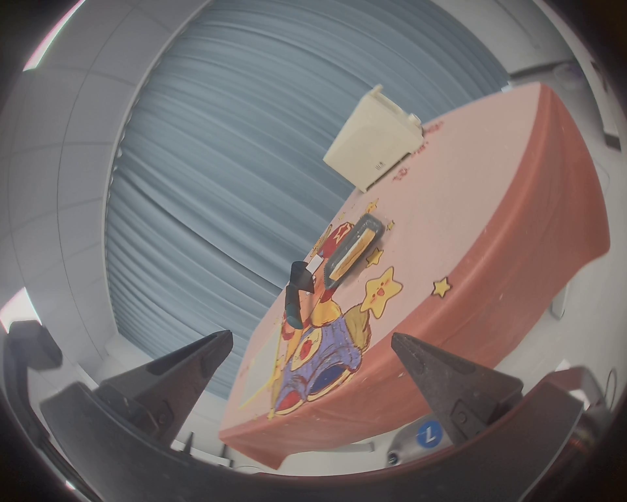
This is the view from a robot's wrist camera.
Which object lies further away from the lens, the point at <342, 305> or the point at <287, 100>? the point at <287, 100>
Where along the depth axis is the point at <243, 208>, counting from the camera? Roughly is fine. 1131 mm
Estimate the distance from the camera to the point at <249, 115>. Roughly is fine. 905 mm
Work out how far the point at <377, 289> is from the camera's viewpoint. Roughly is fine. 203 mm
is the point at <217, 256> further away than 2900 mm from cam no
How far off is the point at <377, 289> from the point at <243, 208>? Roughly is fine. 1149 mm
I'm wondering how far the point at <342, 305> is from the point at <287, 100>. Roughly is fine. 1254 mm
the depth at the point at <304, 386>? Roughly is fine. 204 mm
